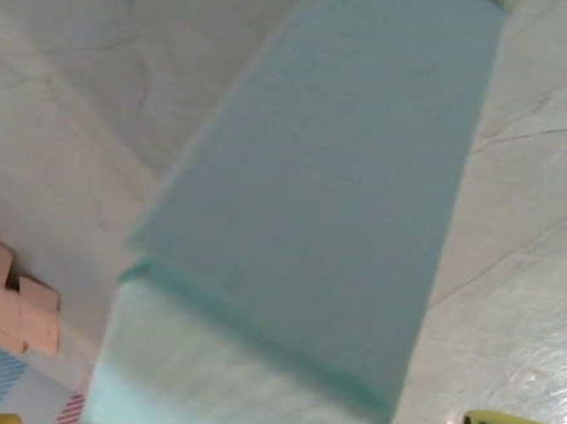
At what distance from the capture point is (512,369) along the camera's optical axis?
22.4cm

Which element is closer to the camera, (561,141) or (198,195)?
(198,195)

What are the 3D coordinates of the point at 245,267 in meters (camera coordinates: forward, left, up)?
(0.076, 0.006, -0.008)

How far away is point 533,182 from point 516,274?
43 millimetres

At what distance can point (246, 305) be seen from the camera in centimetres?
7.4

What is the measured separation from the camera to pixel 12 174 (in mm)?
280

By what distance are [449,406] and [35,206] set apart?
26.6 cm

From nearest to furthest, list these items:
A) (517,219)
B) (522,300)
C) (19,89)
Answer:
(517,219)
(522,300)
(19,89)

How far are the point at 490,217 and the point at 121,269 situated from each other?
0.227 meters

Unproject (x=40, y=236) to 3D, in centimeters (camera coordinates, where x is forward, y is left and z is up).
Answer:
(32.9, 16.6, -1.6)

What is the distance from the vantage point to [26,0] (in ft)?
0.582

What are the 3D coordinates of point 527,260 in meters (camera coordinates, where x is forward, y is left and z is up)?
(0.175, -0.081, -0.017)

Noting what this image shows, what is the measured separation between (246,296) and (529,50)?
97mm

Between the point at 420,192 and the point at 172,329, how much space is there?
4.9cm

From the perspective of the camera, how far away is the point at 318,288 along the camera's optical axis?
0.079 metres

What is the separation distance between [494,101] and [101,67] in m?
0.135

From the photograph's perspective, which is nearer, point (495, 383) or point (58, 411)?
point (495, 383)

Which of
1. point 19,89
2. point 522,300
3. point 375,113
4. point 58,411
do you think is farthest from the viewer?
point 58,411

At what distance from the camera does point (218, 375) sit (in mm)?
83

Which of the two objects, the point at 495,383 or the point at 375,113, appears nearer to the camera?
the point at 375,113

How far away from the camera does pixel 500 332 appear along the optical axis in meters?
0.208

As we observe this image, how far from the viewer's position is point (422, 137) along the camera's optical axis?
9.8cm

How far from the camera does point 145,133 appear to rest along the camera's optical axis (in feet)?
0.675
